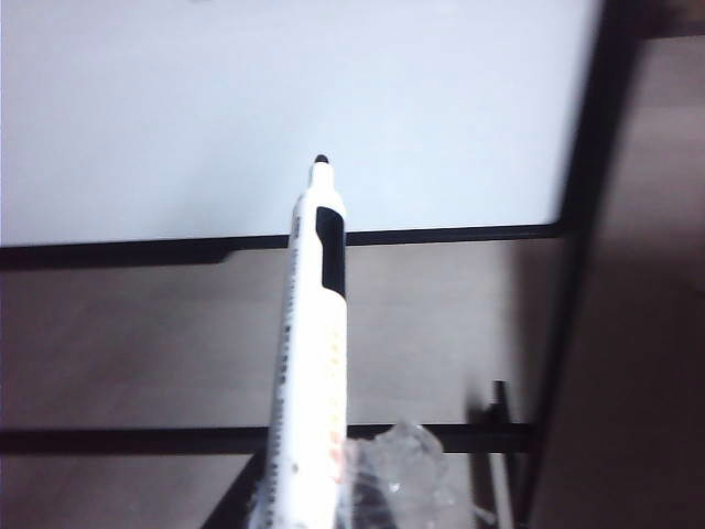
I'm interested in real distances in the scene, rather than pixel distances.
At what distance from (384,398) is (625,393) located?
21.15 inches

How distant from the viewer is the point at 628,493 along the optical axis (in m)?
0.946

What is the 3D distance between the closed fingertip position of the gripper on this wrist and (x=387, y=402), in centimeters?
113.8

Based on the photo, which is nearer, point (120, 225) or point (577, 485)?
point (120, 225)

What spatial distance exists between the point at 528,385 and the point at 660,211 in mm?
789

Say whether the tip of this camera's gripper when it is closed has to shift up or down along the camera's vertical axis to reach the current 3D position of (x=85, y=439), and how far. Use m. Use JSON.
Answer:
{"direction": "down", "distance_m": 0.233}

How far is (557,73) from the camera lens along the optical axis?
1.242 feet

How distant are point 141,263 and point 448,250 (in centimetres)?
121.8

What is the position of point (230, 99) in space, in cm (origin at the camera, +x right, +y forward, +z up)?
(-10.5, 41.4, 13.4)

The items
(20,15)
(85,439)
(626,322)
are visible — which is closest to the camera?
(20,15)

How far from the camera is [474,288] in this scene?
4.826ft

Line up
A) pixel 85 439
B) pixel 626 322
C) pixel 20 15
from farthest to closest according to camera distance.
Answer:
pixel 626 322, pixel 85 439, pixel 20 15

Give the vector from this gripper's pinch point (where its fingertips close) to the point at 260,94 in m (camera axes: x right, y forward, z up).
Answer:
(-0.071, 0.313, 0.174)

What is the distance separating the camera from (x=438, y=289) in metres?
1.486

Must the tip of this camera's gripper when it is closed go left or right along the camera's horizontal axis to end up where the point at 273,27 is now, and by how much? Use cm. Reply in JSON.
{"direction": "left", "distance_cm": 5.5}

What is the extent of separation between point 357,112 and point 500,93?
0.372 feet

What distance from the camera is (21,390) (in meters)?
1.369

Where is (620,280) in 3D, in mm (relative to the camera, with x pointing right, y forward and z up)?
(728, 1399, -49)

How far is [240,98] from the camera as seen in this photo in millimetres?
412

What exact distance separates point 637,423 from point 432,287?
62.9 cm

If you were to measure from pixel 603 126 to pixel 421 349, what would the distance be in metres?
0.976

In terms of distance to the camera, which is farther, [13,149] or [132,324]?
[132,324]

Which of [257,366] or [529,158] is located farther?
[257,366]

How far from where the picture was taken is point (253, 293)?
156.8cm

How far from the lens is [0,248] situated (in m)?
0.532

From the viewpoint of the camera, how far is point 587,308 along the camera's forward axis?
1.336 meters

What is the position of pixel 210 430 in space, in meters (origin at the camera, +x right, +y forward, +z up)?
(-0.220, 0.747, -0.249)
